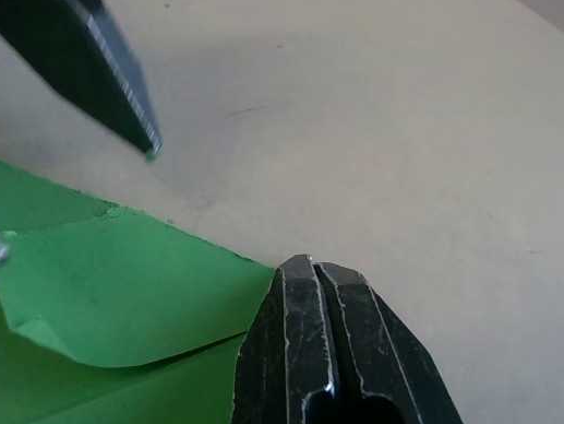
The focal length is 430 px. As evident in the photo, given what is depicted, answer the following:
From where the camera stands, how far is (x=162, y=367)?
8.5 centimetres

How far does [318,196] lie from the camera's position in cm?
12.4

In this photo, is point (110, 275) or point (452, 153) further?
point (452, 153)

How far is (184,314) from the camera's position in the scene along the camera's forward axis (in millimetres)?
93

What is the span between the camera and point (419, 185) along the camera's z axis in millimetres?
132

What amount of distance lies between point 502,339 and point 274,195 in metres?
0.070

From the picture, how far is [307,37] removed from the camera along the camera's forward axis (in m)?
0.170

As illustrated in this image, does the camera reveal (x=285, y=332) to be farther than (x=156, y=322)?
No

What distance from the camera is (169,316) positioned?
92 mm

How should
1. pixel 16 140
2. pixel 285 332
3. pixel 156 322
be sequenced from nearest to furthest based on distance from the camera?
1. pixel 285 332
2. pixel 156 322
3. pixel 16 140

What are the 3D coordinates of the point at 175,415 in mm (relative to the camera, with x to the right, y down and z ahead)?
(-20, 38, 79)

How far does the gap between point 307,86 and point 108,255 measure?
0.295 ft

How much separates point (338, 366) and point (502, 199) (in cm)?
9.7

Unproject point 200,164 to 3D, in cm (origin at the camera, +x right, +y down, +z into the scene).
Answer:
(-2.4, -1.4, 12.4)

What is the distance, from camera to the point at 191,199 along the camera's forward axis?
117 millimetres

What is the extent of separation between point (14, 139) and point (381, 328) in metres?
0.110

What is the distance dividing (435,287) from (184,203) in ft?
0.229

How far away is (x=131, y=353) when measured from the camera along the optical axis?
0.085m

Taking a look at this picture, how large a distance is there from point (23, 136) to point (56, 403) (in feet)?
0.251

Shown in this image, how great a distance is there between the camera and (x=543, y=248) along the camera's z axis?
0.403ft

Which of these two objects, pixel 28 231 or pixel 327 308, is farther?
pixel 28 231

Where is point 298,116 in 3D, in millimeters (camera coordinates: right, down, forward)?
(5, -32, 142)

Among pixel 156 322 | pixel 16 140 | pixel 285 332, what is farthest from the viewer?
pixel 16 140
